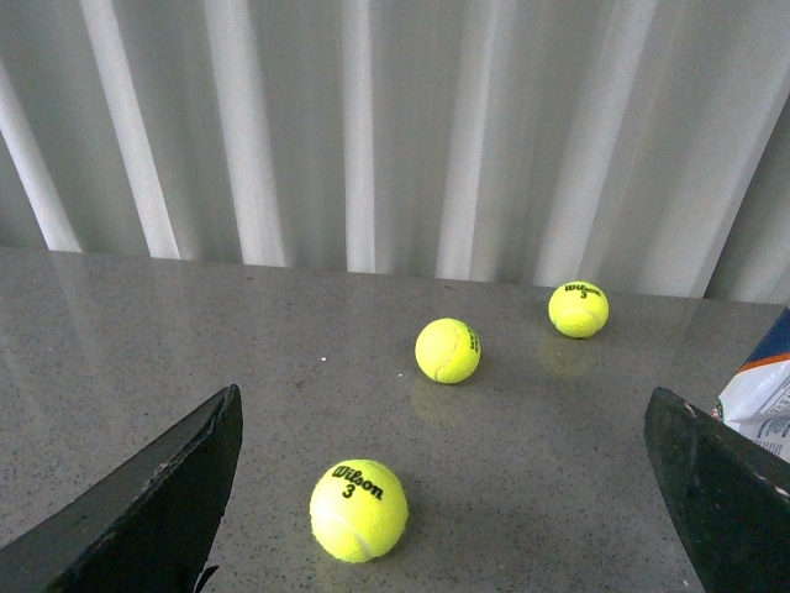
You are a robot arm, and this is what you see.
In this wrist-cam shot, is the yellow ball at pixel <358, 503> on the left or the right side of the fingers?
Answer:
I'd say left.
How far should I advance the hand so its fingertips are level with the yellow ball at pixel <358, 503>?
Answer:
Looks like 0.136 metres.
I'm the arm. In my wrist camera, how far is the yellow ball at pixel <358, 503> above or below where I'm pointing?
Answer:
Looks like 0.205 metres down.
